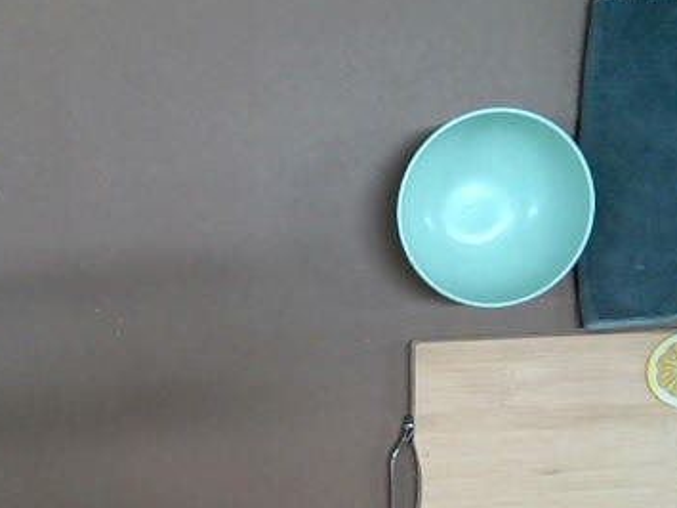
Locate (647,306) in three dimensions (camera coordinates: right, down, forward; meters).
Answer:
(0.232, 0.041, 0.585)

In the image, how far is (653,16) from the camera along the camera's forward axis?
1.853 feet

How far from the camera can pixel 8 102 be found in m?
0.53

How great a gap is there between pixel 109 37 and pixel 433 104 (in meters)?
0.24

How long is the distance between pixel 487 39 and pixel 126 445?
40.6cm

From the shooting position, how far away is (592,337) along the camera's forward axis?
0.58 metres

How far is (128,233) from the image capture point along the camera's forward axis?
0.55 m

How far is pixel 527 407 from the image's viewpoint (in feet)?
1.89

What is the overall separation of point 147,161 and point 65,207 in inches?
2.79

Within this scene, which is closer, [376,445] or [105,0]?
[105,0]

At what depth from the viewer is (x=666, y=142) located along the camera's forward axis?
575mm

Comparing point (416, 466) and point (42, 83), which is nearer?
point (42, 83)

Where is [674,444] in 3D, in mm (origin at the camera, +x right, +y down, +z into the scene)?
(258, 148, 589)

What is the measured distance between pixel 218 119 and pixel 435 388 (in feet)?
0.85

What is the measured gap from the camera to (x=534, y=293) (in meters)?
0.53

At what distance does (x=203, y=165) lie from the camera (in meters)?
0.55

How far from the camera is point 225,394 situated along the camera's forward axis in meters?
0.56

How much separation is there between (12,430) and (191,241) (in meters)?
0.21

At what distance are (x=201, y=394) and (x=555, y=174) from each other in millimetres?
303

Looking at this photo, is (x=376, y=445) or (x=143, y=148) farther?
(x=376, y=445)

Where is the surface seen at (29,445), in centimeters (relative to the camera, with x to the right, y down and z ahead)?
(-24.4, 15.1, 55.1)
